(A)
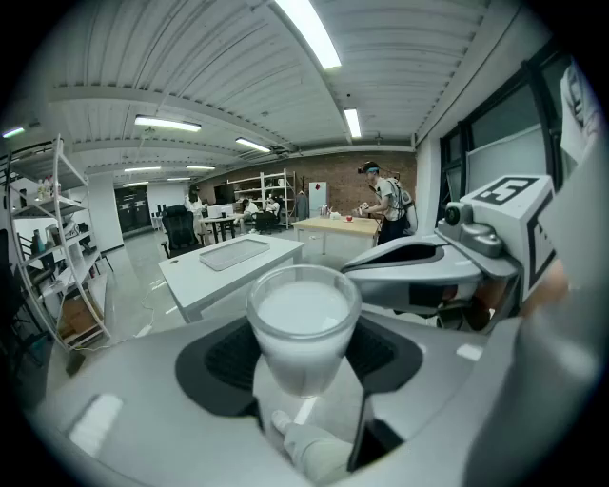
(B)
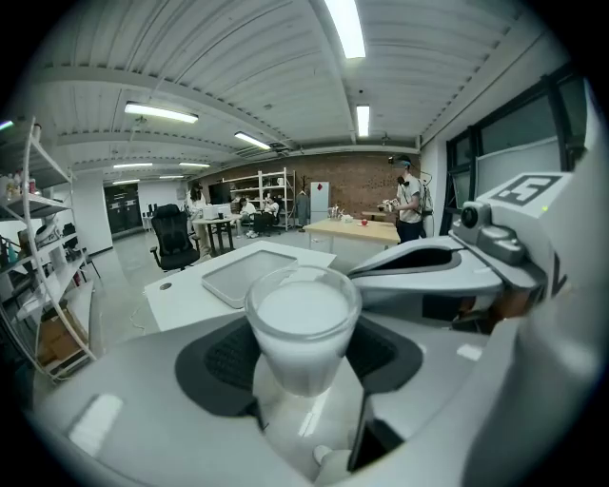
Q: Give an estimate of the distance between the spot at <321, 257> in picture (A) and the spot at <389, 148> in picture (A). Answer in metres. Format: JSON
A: {"estimate_m": 2.75}
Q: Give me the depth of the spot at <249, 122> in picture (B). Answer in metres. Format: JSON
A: {"estimate_m": 1.81}
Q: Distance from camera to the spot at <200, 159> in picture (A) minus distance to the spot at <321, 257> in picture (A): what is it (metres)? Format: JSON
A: {"estimate_m": 1.33}
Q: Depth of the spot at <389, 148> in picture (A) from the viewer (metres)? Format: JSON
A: {"estimate_m": 2.49}
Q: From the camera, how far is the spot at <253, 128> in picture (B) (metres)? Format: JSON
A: {"estimate_m": 2.01}
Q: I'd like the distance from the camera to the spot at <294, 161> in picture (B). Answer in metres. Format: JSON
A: {"estimate_m": 3.45}
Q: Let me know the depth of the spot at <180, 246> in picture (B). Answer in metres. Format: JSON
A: {"estimate_m": 1.30}
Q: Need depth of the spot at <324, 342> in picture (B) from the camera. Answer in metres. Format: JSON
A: {"estimate_m": 0.07}
